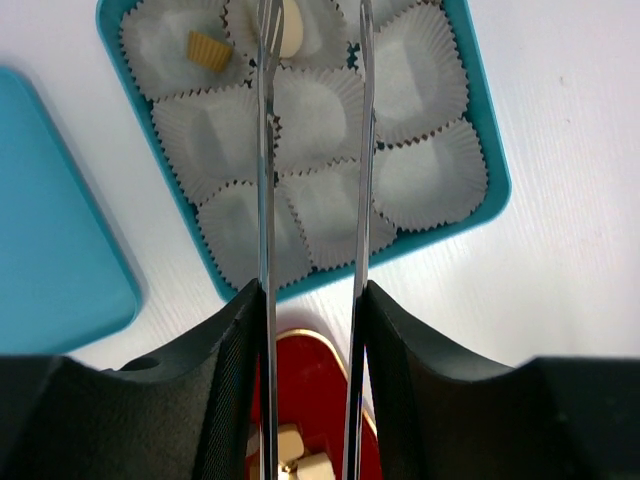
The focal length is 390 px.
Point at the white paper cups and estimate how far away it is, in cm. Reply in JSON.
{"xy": [420, 70], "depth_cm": 24.8}
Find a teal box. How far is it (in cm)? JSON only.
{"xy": [490, 150], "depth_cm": 23.6}
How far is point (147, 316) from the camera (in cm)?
28.2
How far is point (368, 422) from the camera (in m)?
0.31
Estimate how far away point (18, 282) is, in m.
0.27
